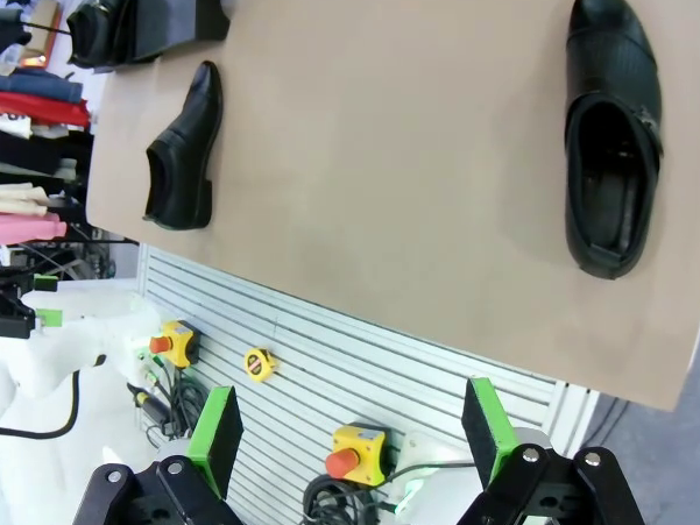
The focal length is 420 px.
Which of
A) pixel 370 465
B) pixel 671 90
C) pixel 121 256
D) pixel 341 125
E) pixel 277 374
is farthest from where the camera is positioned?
pixel 121 256

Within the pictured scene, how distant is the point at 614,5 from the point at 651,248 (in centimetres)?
22.4

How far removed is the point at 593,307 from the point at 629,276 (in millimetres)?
45

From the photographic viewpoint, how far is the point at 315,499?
0.67m

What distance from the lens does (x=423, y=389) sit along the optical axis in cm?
58.3

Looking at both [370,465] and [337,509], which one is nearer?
[370,465]

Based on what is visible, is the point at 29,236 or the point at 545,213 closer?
the point at 545,213

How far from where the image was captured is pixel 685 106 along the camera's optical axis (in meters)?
0.28

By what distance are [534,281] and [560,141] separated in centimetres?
13.4

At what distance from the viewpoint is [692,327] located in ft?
0.94

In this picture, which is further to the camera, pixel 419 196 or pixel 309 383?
pixel 309 383

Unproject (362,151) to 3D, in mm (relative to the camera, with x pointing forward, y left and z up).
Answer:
(474, -15, 126)

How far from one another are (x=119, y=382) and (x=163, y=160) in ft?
6.30

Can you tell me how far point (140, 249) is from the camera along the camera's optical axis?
102.6 centimetres

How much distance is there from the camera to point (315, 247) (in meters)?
0.52

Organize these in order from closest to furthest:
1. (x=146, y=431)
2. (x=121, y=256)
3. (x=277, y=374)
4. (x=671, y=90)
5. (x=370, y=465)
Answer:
(x=671, y=90) → (x=370, y=465) → (x=277, y=374) → (x=146, y=431) → (x=121, y=256)

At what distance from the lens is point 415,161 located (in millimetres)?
438

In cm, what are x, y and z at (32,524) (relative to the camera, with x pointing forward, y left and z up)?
(149.6, 173.1, -142.2)

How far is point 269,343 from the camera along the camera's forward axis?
75.8 centimetres

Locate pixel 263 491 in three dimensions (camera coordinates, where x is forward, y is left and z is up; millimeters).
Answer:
(789, 181, -482)

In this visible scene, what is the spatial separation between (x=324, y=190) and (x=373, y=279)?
4.94 inches

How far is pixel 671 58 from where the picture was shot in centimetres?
28.0

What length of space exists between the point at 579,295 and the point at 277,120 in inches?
16.81
